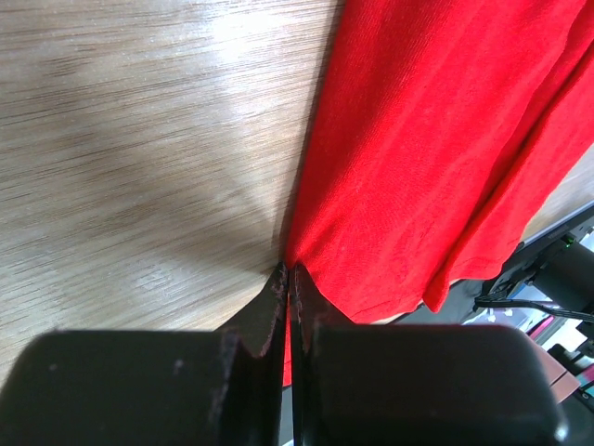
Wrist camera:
How far is the red fabric at column 455, row 116 displaced sideways from the gripper fingers?

Something like 67 mm right.

From this vantage point, how far off is the red fabric at column 455, row 116?

About 146 mm.

